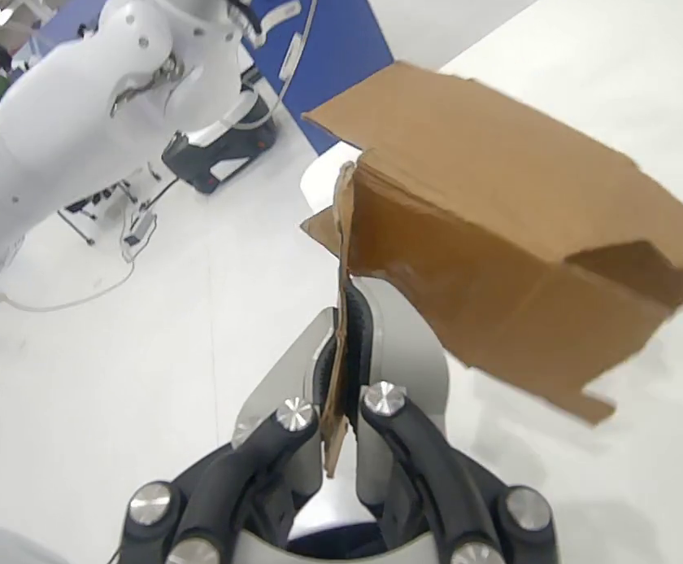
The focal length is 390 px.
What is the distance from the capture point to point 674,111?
357mm

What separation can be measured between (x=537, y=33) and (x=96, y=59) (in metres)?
0.550

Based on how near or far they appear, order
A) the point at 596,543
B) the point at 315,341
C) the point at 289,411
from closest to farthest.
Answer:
the point at 289,411, the point at 315,341, the point at 596,543

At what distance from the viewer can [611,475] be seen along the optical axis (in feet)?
0.725

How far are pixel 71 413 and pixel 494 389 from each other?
2030 mm

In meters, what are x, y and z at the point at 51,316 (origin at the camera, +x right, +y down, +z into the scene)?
(-1.948, 0.221, 2.516)

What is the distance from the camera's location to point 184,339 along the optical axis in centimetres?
157.9

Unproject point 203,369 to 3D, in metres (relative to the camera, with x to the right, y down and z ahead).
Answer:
(-0.497, 0.321, 1.422)

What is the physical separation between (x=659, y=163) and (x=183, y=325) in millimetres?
1639

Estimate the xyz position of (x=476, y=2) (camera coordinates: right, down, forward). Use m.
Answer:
(0.827, -1.687, 2.406)

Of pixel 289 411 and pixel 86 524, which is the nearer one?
pixel 289 411

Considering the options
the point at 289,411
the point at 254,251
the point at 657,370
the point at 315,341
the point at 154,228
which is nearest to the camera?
the point at 289,411

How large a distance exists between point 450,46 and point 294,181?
1232 millimetres

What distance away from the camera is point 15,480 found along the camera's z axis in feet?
5.317

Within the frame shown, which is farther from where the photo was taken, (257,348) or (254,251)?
(254,251)

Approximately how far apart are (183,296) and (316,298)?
78.0 cm

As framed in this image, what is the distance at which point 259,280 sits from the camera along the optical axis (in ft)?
5.196

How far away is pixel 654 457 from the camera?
216mm

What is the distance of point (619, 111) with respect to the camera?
38.9cm

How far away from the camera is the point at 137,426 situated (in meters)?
1.415

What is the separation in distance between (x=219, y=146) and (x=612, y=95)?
6.435 ft

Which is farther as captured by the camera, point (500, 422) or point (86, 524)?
point (86, 524)

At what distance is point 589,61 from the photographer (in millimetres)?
455
